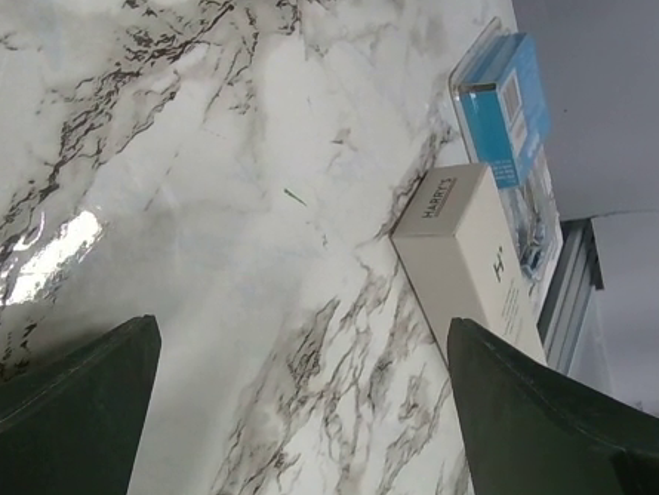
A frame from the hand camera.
Q: With the spot at (142, 263) as zero, what's the depth of the spot at (452, 98)? A rough figure will do. Write numbers in words.
A: One hundred sixty-nine millimetres
Q: With the spot at (246, 74) as zero, what's the depth of the spot at (407, 178)? A rough figure will do. Write numbers in words.
A: Ninety-two millimetres
Q: With the spot at (208, 122) as zero, what's the depth of the spot at (370, 205)? A rough figure will do. Write numbers in words.
A: Seventy-eight millimetres
